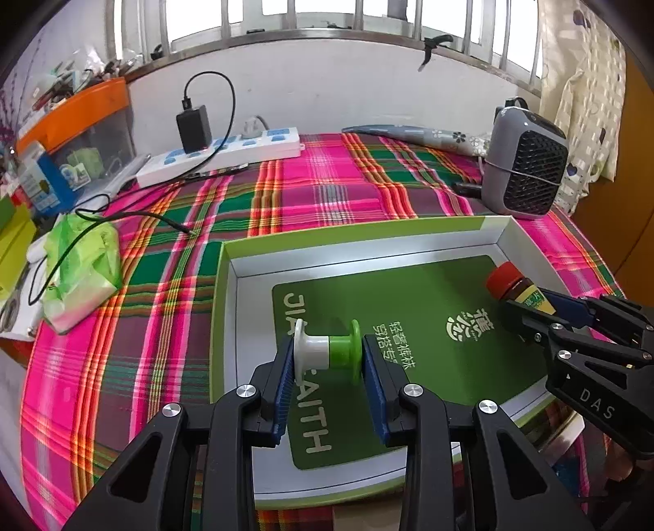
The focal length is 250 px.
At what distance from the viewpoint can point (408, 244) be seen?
17.9 cm

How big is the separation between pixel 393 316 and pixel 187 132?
1.141ft

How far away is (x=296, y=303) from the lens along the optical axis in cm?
16.0

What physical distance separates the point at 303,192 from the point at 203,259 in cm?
12.0

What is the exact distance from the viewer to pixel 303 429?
110mm

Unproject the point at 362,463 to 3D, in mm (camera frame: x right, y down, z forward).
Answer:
(18, 91, 98)

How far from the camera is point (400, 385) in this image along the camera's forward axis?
8.0 centimetres

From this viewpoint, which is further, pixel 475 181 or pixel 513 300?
pixel 475 181

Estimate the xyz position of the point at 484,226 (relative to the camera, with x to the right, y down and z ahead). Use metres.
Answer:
(0.135, -0.044, 0.182)

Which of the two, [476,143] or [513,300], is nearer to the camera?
[513,300]

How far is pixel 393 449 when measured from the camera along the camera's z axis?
10.2 cm

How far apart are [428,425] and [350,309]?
103 mm

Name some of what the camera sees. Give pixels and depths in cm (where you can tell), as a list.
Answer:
- green tissue pack (80, 270)
- shallow green-rimmed box (368, 241): 17.1 cm
- white power strip (221, 157): 29.3 cm

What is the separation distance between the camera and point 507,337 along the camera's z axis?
0.141 metres

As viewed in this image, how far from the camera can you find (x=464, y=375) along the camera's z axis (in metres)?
0.127

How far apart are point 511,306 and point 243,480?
0.519ft

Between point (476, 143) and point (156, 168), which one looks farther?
point (476, 143)

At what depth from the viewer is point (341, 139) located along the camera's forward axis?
14.52 inches
